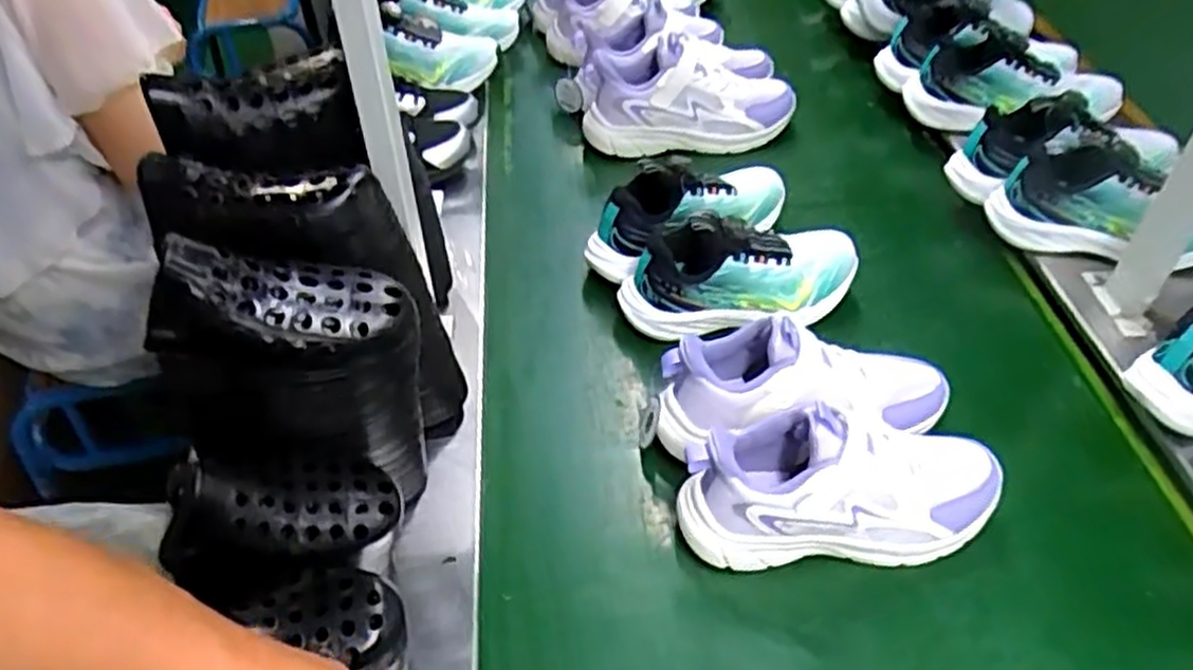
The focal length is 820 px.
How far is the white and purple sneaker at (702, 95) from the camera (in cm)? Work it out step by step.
Edges: (583, 111), (796, 101)
Physical size across the line of sight ≈ 26.5 cm
Size in the image = √((796 − 583)² + (111 − 101)²) = 213 px
Distance from the camera = focal length × physical size / size in the image = 820 × 26.5 / 213 = 102.0 cm
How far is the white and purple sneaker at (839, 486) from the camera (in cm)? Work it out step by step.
Edges: (678, 489), (1003, 480)
Physical size across the line of sight ≈ 24.7 cm
Size in the image = √((1003 − 678)² + (489 − 480)²) = 325 px
Distance from the camera = focal length × physical size / size in the image = 820 × 24.7 / 325 = 62.3 cm
